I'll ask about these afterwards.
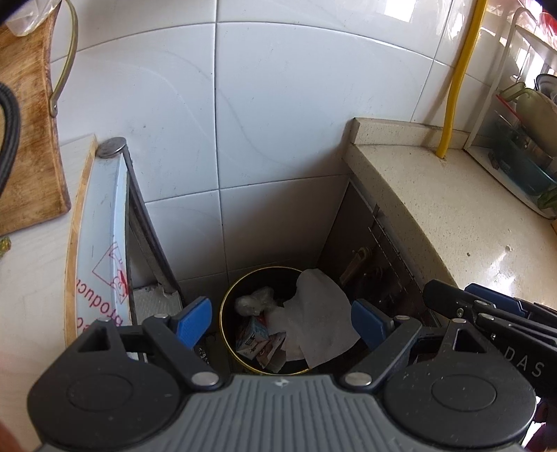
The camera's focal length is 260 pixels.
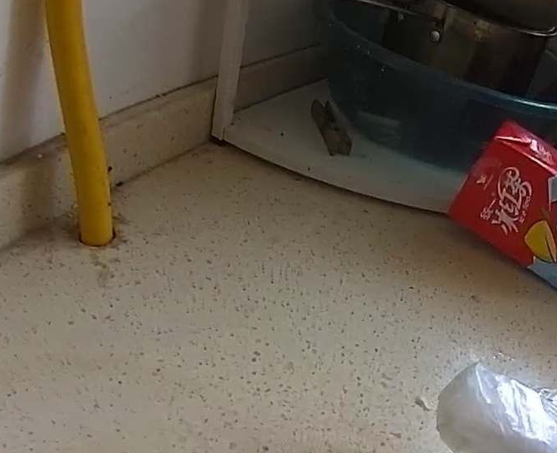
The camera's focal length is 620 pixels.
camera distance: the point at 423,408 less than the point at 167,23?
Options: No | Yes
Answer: Yes
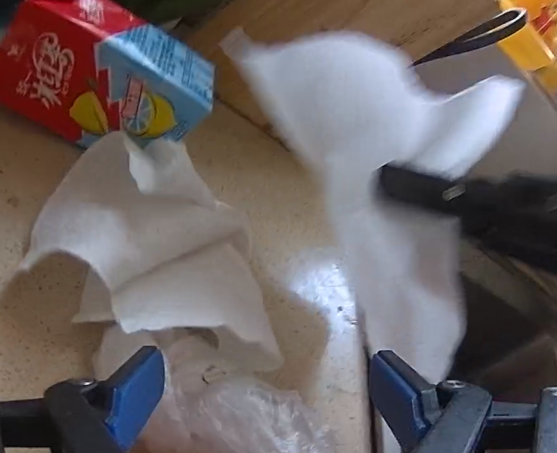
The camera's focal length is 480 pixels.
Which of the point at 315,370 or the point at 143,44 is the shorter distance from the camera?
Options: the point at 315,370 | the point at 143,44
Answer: the point at 143,44
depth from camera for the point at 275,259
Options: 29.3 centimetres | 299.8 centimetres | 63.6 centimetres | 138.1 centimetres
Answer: 29.3 centimetres
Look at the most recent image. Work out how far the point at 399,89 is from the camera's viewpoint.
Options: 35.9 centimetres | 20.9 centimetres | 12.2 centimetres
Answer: 20.9 centimetres
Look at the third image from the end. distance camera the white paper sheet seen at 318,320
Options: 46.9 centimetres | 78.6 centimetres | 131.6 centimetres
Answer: 46.9 centimetres
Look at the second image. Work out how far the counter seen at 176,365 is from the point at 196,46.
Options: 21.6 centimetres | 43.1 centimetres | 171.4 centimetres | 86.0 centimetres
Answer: 21.6 centimetres
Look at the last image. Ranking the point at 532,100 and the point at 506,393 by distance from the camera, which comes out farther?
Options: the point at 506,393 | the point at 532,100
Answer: the point at 506,393
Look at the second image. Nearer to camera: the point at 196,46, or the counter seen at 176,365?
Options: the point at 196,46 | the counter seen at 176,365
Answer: the counter seen at 176,365
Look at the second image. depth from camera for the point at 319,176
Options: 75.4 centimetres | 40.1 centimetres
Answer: 40.1 centimetres
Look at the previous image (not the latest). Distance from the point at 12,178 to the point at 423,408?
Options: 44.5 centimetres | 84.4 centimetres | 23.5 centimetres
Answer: 23.5 centimetres
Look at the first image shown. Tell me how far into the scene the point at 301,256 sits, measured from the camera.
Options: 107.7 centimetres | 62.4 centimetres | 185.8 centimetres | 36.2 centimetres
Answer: 62.4 centimetres
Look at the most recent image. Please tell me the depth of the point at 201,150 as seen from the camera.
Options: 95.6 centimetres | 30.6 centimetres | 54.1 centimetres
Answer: 30.6 centimetres
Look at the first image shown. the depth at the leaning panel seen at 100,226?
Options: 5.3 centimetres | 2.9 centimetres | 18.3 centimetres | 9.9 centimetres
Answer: 18.3 centimetres
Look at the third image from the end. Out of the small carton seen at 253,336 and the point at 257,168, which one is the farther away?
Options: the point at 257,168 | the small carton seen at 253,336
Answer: the small carton seen at 253,336
